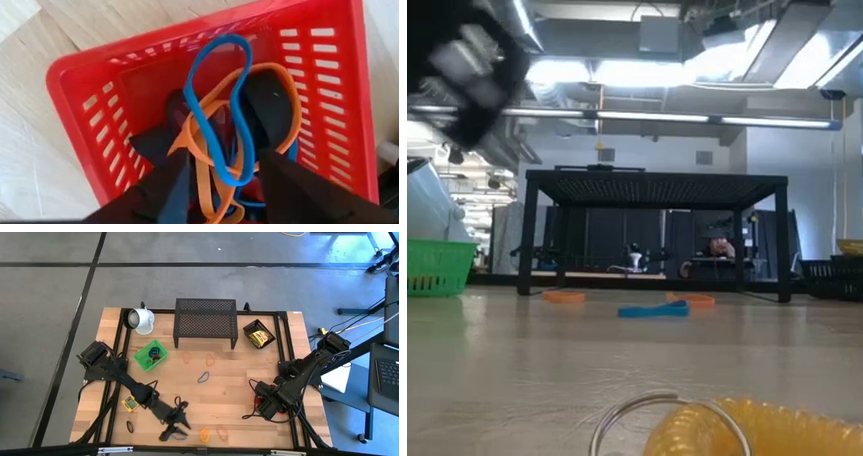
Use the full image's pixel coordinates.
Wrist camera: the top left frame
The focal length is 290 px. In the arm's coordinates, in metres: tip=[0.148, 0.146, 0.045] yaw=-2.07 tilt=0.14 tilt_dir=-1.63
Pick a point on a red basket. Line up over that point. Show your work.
Red basket: at (132, 86)
Going straight down, the gripper lands at: (218, 138)
Gap right in the image ≈ -0.040 m
Gap up in the image ≈ 0.017 m
Image right, in the arm's axes = (cos(yaw), sin(yaw)) = (cos(-2.07), sin(-2.07)) = (-0.479, -0.878)
Image up, in the arm's axes = (-sin(yaw), cos(yaw)) = (0.878, -0.479)
Move = gap right * image right + gap up * image up = -0.040 * (-0.479, -0.878) + 0.017 * (0.878, -0.479) = (0.034, 0.027) m
Goal = tip + move = (0.148, 0.146) + (0.034, 0.027) = (0.182, 0.173) m
Length of the move = sqrt(0.034^2 + 0.027^2) = 0.043 m
Lined up before the move (within 0.02 m)? 0.043 >= 0.02, so no
